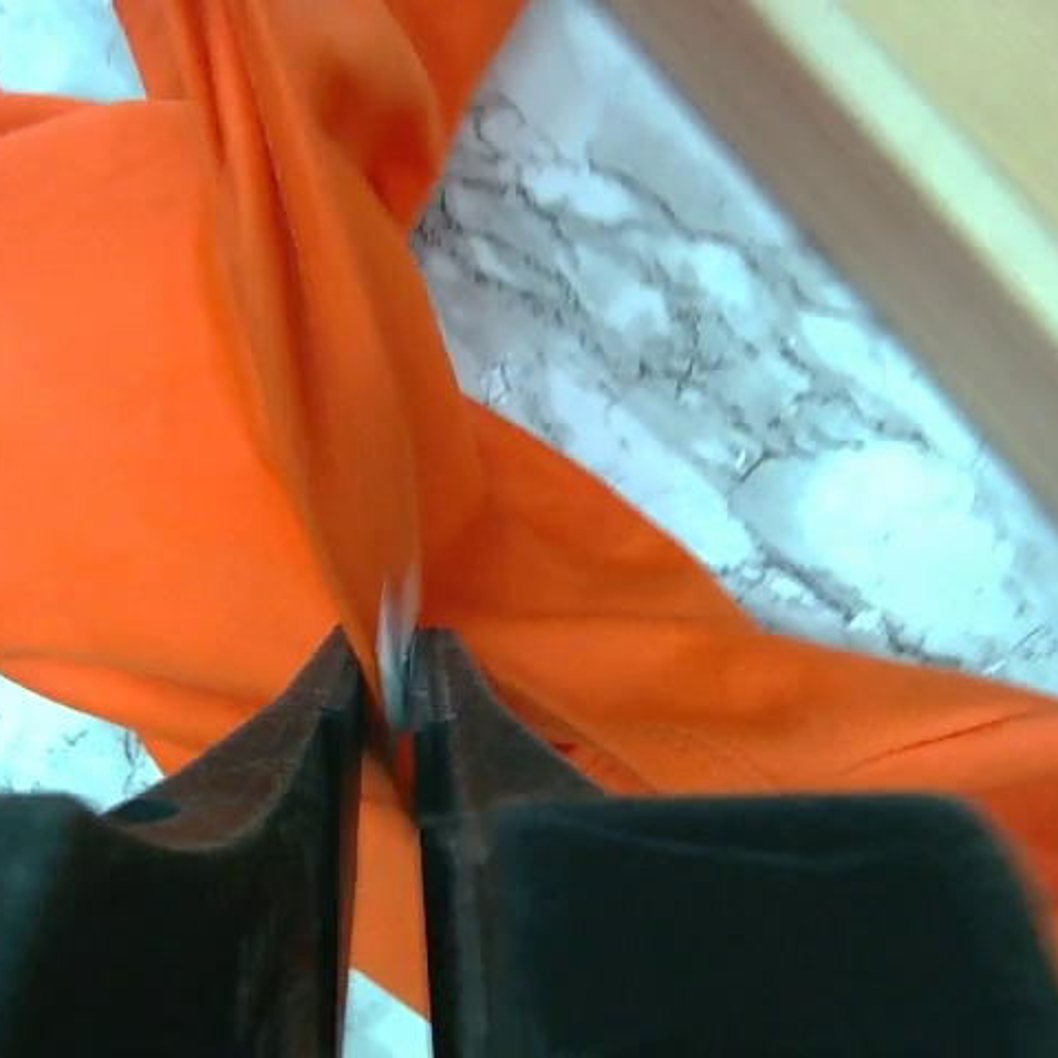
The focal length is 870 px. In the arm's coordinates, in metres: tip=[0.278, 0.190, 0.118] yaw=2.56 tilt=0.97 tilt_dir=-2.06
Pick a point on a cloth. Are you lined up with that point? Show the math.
Cloth: pixel (115, 362)
Going straight down, the gripper lands at: (451, 626)
Offset right in the image ≈ -0.077 m
Offset up in the image ≈ 0.066 m
Image right, in the arm's axes = (cos(yaw), sin(yaw)) = (cos(2.56), sin(2.56)) = (-0.836, 0.549)
Image up, in the arm's axes = (-sin(yaw), cos(yaw)) = (-0.549, -0.836)
Move = offset right * image right + offset up * image up = -0.077 * (-0.836, 0.549) + 0.066 * (-0.549, -0.836) = (0.028, -0.097) m
Target = tip + move = (0.278, 0.190) + (0.028, -0.097) = (0.306, 0.093) m
Length of the move = sqrt(0.028^2 + (-0.097)^2) = 0.101 m
Lined up (within 0.02 m)? 0.101 >= 0.02, so no
